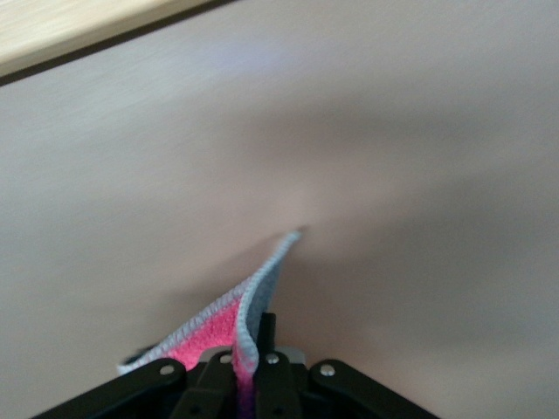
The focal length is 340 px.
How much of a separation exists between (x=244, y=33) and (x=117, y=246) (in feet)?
0.367

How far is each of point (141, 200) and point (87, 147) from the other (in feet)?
0.105

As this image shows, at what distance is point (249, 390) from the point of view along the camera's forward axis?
0.368 ft

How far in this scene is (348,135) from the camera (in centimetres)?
14.6

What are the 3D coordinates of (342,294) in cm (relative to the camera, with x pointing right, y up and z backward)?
(3.1, -4.2, -16.9)

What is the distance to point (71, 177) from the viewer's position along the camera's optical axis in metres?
0.151

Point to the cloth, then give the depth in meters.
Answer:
(210,335), 0.156 meters

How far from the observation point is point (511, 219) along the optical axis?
15.7cm

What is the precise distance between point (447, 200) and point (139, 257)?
0.148 meters

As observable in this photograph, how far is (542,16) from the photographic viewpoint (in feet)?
0.435

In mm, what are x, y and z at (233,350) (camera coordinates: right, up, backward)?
(-17, -50, -121)

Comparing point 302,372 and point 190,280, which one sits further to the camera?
point 190,280

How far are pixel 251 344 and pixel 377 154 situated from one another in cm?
9.4

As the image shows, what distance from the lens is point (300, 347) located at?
7.00 inches

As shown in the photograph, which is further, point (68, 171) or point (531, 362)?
point (531, 362)

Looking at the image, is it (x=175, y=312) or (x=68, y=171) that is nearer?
(x=68, y=171)

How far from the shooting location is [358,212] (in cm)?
15.6

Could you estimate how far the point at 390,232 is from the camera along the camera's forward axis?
0.522 ft
